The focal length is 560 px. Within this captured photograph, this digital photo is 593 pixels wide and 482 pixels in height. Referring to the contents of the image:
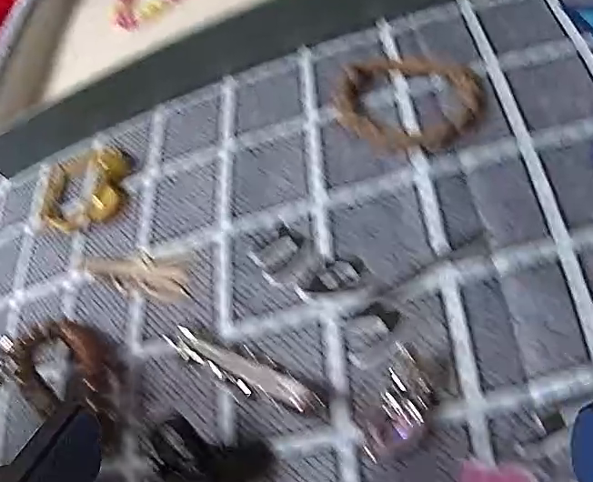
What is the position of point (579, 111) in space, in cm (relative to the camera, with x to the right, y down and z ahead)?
(10.2, -4.8, 18.2)

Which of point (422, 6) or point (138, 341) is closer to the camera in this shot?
point (138, 341)

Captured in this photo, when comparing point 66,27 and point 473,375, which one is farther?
point 66,27

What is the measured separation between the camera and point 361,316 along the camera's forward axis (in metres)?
0.176

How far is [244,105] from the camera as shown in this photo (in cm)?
25.0

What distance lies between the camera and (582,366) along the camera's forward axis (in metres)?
0.140

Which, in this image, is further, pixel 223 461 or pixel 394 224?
pixel 394 224

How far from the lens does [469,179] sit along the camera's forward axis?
7.30 inches

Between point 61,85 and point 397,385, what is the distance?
0.942 feet

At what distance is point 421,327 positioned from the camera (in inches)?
6.52

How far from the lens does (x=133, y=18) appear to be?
1.095ft

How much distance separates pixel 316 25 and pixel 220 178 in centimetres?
8.4

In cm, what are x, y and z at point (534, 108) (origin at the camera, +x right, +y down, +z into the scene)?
(8.7, -4.9, 19.0)

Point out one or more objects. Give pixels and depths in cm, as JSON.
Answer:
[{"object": "black clip", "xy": [204, 461], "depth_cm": 15.5}]

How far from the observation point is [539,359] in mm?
146

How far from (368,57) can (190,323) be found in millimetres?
135

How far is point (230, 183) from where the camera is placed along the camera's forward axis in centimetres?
22.8

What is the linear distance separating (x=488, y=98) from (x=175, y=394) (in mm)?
158
